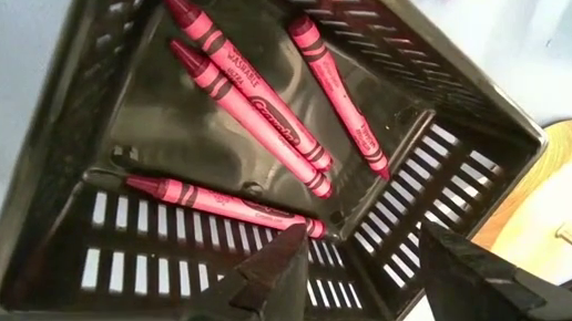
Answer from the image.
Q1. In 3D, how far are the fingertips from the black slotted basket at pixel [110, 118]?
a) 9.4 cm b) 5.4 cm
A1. a) 9.4 cm

